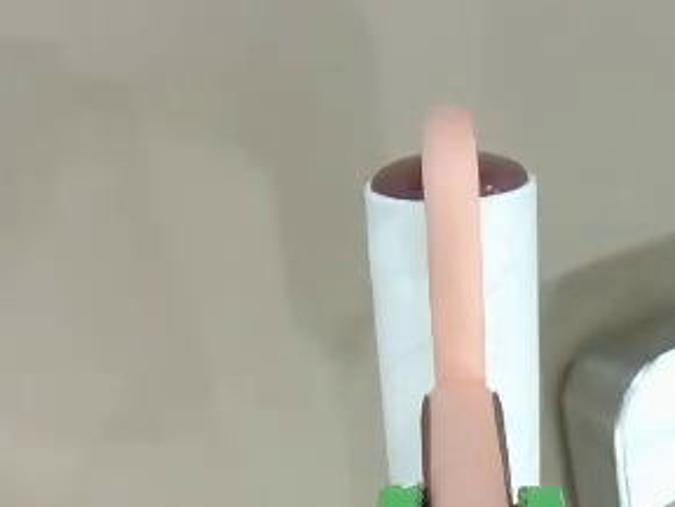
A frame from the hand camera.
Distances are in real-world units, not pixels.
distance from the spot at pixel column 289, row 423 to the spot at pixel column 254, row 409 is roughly 16 mm
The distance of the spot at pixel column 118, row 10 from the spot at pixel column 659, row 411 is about 303 mm.
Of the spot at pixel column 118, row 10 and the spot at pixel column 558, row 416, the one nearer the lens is the spot at pixel column 118, row 10.
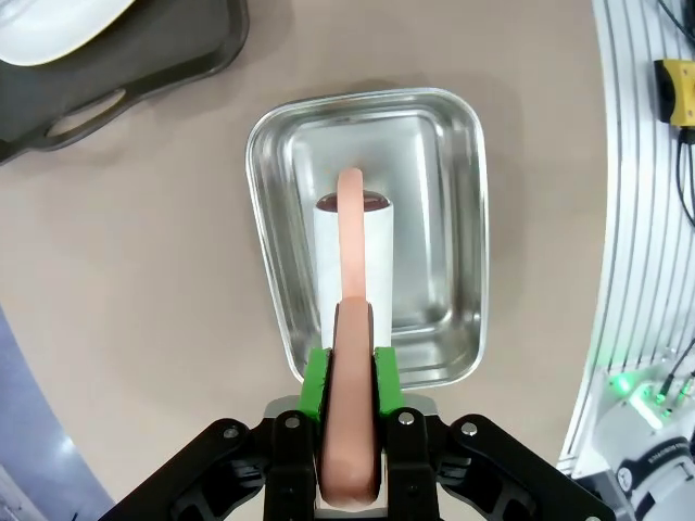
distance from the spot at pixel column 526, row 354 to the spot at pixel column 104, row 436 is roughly 460 mm
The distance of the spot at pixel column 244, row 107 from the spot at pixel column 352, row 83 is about 73 mm.
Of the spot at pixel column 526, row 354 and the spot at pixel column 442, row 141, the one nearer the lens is the spot at pixel column 442, row 141.
